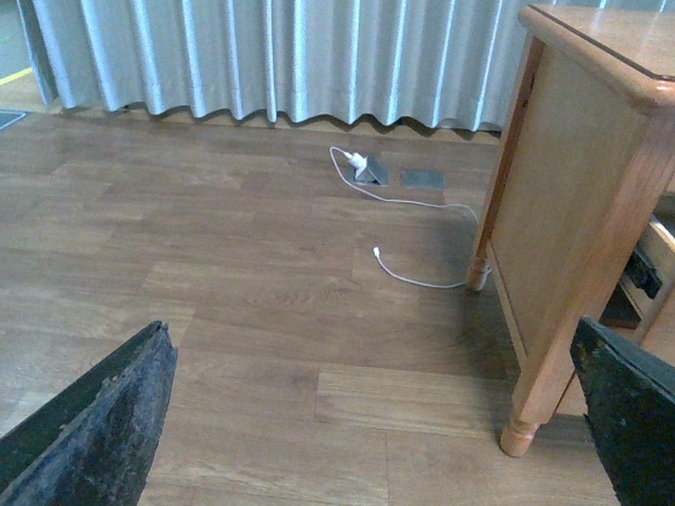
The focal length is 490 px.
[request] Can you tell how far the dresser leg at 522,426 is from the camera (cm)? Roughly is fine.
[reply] 65 cm from the camera.
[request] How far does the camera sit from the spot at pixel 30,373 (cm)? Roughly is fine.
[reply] Approximately 77 cm.
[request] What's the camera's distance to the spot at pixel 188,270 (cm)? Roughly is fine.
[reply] About 101 cm from the camera.
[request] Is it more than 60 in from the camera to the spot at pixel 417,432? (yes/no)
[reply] No.
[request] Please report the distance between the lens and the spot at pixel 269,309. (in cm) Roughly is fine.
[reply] About 93 cm.
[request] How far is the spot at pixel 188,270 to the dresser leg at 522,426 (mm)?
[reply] Just about 690 mm.
